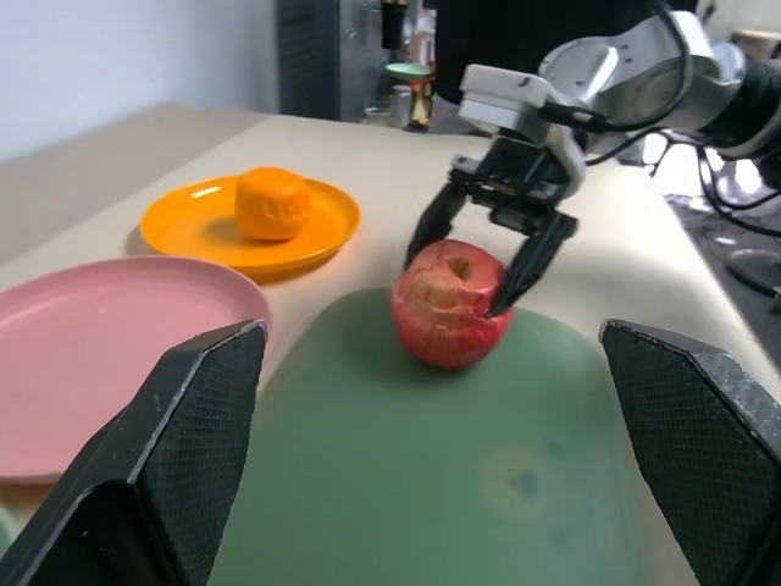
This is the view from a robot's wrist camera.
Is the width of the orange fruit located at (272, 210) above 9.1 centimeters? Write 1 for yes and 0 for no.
0
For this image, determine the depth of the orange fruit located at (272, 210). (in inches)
approximately 15.9 inches
